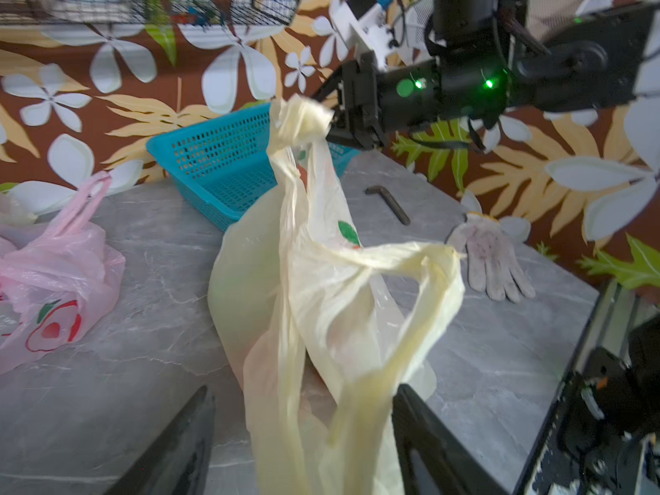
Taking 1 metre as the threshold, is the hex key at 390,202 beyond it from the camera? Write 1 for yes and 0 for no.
0

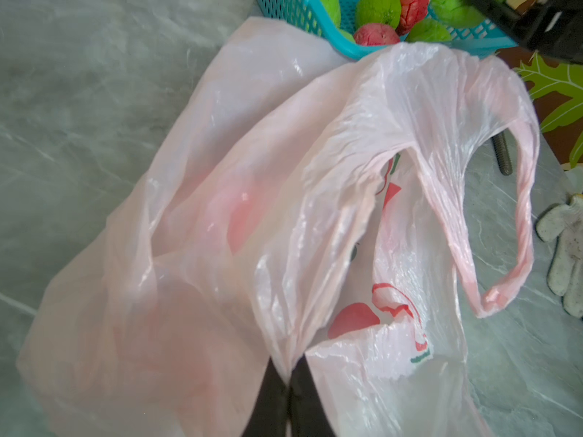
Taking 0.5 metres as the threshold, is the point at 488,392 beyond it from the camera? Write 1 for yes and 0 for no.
0

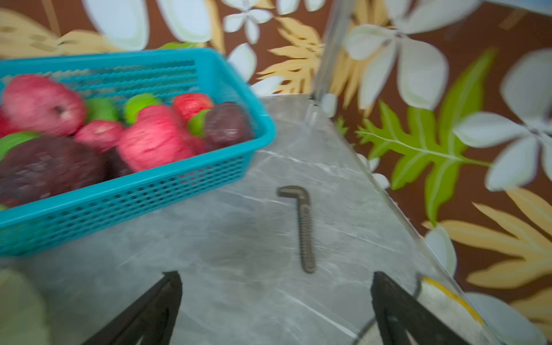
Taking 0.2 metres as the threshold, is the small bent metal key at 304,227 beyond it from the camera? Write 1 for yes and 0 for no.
1

